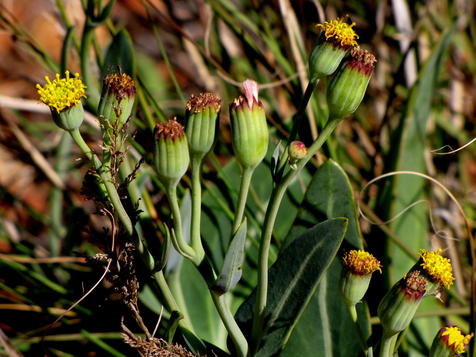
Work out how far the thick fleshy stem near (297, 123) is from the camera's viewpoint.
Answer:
166 mm
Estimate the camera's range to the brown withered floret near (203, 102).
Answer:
159 mm
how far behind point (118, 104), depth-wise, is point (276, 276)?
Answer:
25 mm
